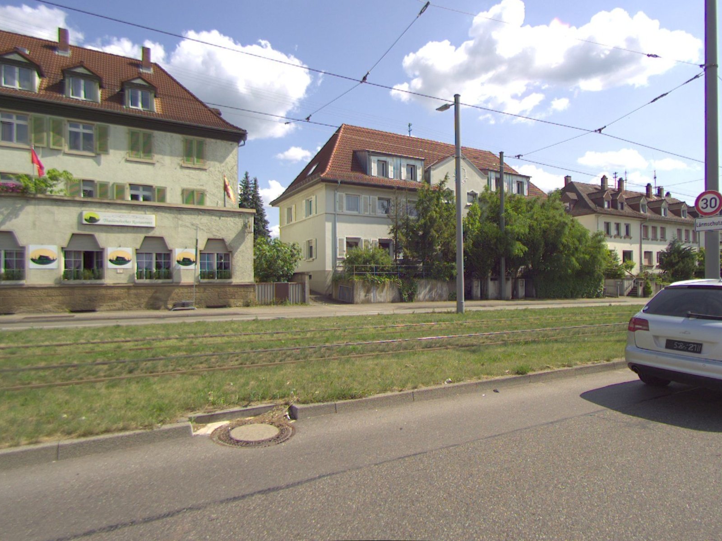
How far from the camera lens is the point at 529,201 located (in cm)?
3535

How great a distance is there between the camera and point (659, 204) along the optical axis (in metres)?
53.9

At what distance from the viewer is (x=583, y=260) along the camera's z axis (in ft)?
116

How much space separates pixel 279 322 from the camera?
12966 millimetres

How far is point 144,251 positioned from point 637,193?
5296 cm

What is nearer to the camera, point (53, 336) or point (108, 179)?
point (53, 336)

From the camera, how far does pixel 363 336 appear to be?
9.79m

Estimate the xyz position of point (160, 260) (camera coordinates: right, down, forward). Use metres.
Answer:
(-10.09, -0.48, 22.97)

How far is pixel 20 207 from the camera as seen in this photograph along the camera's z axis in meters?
20.0

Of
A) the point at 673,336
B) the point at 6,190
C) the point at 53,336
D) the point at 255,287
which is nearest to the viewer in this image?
the point at 673,336

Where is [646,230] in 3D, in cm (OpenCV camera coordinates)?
(3379, -456, 5092)

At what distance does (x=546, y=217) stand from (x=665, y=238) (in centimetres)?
2589

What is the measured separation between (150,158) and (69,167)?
155 inches

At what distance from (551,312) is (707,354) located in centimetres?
1314

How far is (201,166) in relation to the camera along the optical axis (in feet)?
91.2

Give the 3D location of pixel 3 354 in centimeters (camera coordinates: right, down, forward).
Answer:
(-604, 137, 783)

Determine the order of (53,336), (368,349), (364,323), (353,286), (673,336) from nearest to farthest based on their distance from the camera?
(673,336)
(368,349)
(53,336)
(364,323)
(353,286)

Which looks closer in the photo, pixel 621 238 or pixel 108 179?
pixel 108 179

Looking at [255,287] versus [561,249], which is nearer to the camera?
[255,287]

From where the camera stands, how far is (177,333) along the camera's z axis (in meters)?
10.4

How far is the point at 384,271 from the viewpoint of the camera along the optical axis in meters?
29.0

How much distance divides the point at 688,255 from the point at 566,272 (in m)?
22.6

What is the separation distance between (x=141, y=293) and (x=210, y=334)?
44.2 feet
